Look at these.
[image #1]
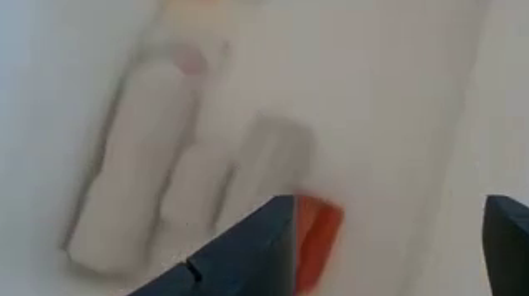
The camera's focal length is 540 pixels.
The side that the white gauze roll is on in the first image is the left.
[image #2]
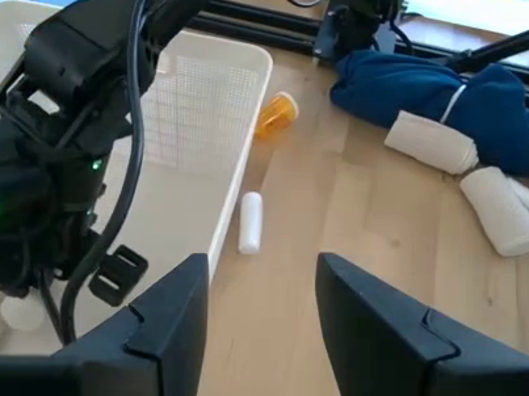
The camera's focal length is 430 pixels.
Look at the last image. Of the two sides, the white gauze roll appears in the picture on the right.
